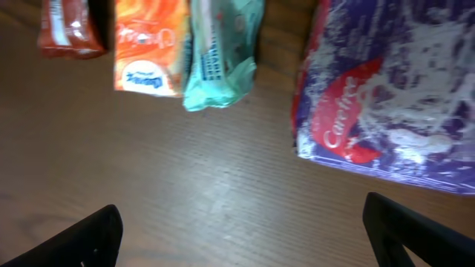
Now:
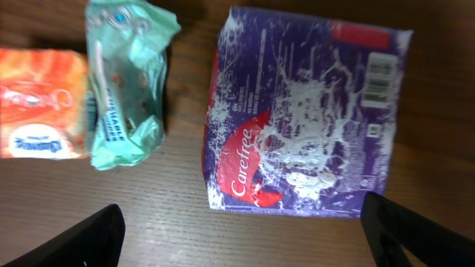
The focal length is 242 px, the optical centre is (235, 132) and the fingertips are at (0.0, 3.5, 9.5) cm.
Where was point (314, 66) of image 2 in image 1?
[454, 4]
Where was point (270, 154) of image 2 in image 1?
[375, 106]
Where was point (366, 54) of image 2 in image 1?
out of view
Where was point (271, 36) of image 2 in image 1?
out of view
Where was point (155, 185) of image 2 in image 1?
[236, 132]
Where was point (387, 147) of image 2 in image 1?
out of view
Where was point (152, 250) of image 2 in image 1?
[227, 193]
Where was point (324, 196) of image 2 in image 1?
[431, 161]
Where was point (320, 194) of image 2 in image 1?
[426, 159]
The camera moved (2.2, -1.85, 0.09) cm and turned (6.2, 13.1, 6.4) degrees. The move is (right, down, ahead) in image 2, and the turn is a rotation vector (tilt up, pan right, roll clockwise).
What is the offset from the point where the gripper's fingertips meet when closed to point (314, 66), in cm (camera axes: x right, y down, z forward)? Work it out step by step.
Match in image 1: (454, 4)
Lens distortion: small
Corrected for the turn = (454, 4) rotated by (-6.2, -13.1, -6.4) degrees = (352, 35)
Shift in x = 352 - 314 = 38 px
Pixels from centre = 352 - 235 = 117 px
Depth = (focal length × move right - pixels from centre × move ahead) / shift = (242 × 2.2 - 117 × 0.09) / 38 = (532.4 - 10.53) / 38 = 521.87 / 38 = 13.7 cm
Right of the camera = (x - centre x) × depth / focal length = (314 - 235) × 13.7 / 242 = 4.5 cm
Down from the camera = (y - centre y) × depth / focal length = (66 - 132) × 13.7 / 242 = -3.7 cm
From the fingertips = (right, down, depth) - fingertips = (4.5, -3.7, 13.7) - (0.0, 3.5, 9.5) = (4.5, -7.2, 4.2) cm
Is that point where the fingertips would close? no
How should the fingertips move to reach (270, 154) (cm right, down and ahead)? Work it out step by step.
Match in image 1: (375, 106)
Lens distortion: small
Corrected for the turn = (375, 106) rotated by (-6.2, -13.1, -6.4) degrees = (306, 123)
Shift in x = 306 - 270 = 36 px
Pixels from centre = 306 - 235 = 71 px
Depth = (focal length × move right - pixels from centre × move ahead) / shift = (242 × 2.2 - 71 × 0.09) / 36 = (532.4 - 6.39) / 36 = 526.01 / 36 = 14.6 cm
Right of the camera = (x - centre x) × depth / focal length = (270 - 235) × 14.6 / 242 = 2.1 cm
Down from the camera = (y - centre y) × depth / focal length = (154 - 132) × 14.6 / 242 = 1.3 cm
From the fingertips = (right, down, depth) - fingertips = (2.1, 1.3, 14.6) - (0.0, 3.5, 9.5) = (2.1, -2.2, 5.1) cm
Is that point where the fingertips would close? no
